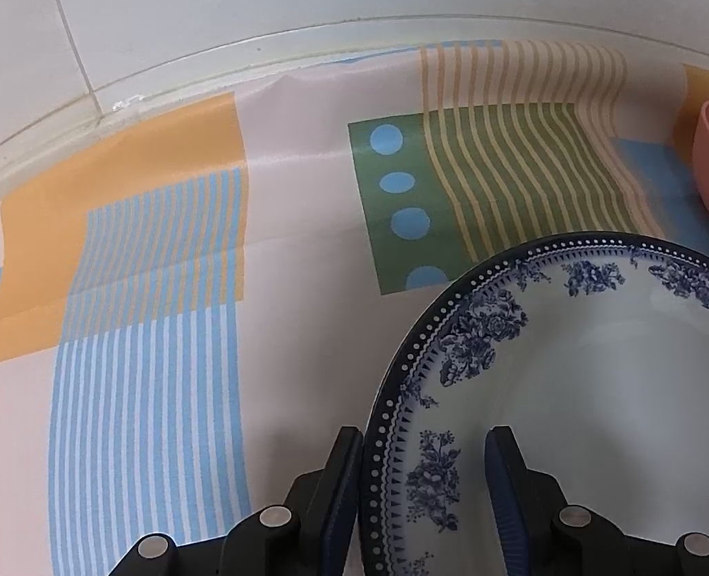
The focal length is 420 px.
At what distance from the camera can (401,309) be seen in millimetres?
160

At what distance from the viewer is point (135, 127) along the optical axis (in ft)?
0.65

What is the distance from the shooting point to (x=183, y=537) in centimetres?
11.8

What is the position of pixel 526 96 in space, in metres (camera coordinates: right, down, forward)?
(0.091, -0.110, 0.204)

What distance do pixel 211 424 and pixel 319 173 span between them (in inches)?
5.04

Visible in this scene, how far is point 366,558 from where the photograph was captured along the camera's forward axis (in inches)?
3.64

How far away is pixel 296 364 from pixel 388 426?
5.0cm

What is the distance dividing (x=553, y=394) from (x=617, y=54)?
7.99 inches

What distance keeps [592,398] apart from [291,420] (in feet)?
0.35

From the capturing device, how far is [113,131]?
7.93 inches

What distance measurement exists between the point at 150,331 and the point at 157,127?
11.0 centimetres

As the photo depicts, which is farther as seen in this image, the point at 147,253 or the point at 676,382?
the point at 147,253

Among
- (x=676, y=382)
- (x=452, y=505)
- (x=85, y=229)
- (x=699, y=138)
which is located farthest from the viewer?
(x=85, y=229)

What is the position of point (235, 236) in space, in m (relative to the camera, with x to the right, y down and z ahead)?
(-0.055, -0.024, 0.190)

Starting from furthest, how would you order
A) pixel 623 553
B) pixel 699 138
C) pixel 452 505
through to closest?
1. pixel 699 138
2. pixel 452 505
3. pixel 623 553

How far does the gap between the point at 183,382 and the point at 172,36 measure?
0.18 m

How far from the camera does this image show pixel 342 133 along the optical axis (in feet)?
0.69

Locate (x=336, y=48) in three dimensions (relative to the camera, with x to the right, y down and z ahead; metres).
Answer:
(-0.015, -0.130, 0.204)

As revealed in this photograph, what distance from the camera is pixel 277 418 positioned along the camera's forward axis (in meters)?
0.14

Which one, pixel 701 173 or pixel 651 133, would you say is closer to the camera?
pixel 701 173

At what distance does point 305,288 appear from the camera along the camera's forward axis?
0.17 meters

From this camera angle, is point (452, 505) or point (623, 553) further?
point (452, 505)

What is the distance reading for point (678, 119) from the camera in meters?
0.20
